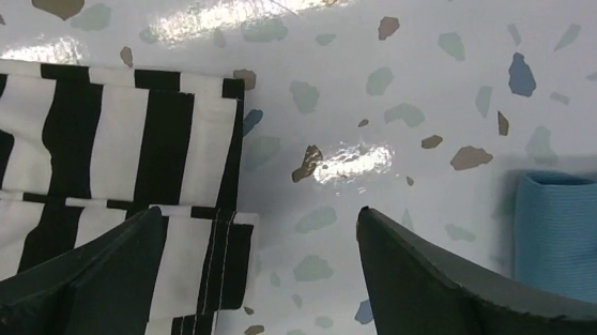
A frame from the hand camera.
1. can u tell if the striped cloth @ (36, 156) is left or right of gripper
left
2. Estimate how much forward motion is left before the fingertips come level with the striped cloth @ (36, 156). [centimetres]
4.0
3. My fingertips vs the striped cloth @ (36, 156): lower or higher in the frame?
lower
